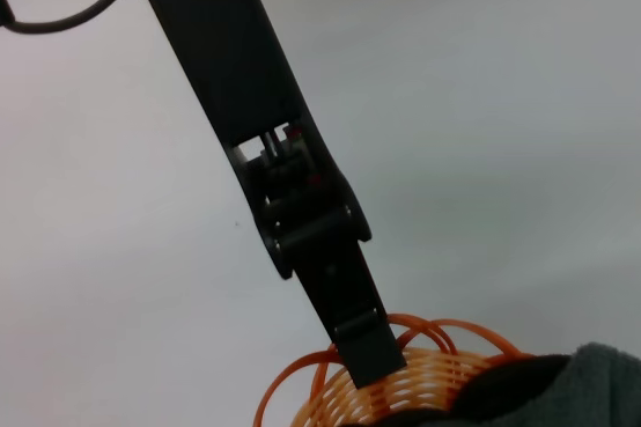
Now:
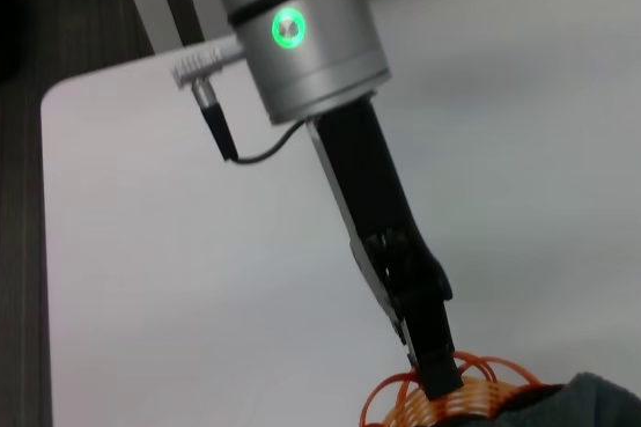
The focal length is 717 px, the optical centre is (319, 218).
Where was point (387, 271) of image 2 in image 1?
[266, 200]
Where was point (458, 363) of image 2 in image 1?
[398, 332]
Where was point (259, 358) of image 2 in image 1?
[164, 322]
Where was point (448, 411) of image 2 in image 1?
[389, 397]
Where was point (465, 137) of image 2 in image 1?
[416, 27]
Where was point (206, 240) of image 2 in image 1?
[92, 176]
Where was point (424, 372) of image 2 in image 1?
[344, 349]
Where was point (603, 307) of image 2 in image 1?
[595, 232]
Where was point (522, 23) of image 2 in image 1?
out of view
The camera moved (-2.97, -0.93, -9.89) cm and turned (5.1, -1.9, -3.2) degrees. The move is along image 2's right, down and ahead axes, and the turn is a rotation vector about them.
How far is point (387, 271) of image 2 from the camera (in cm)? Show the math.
In image 1: (266, 200)
Lens distortion: small
With the camera's turn undone = (266, 200) rotated by (-5.1, 1.9, 3.2) degrees = (289, 262)
Shift in x = 289 - 387 = -98 px
Pixels from centre = 289 - 319 = -30 px
Depth = (focal length · move right - pixels from centre · move ahead) / shift = (717 · (-2.97) - (-30) · (-9.89)) / (-98) = (-2129.49 - 296.7) / (-98) = -2426.19 / (-98) = 24.8 cm
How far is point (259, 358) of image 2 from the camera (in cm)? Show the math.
In image 1: (164, 322)
Lens distortion: small
With the camera's turn undone = (164, 322) rotated by (-5.1, 1.9, 3.2) degrees = (179, 379)
Shift in x = 179 - 259 = -80 px
Pixels from centre = 179 - 319 = -140 px
Depth = (focal length · move right - pixels from centre · move ahead) / shift = (717 · (-2.97) - (-140) · (-9.89)) / (-80) = (-2129.49 - 1384.6) / (-80) = -3514.09 / (-80) = 43.9 cm
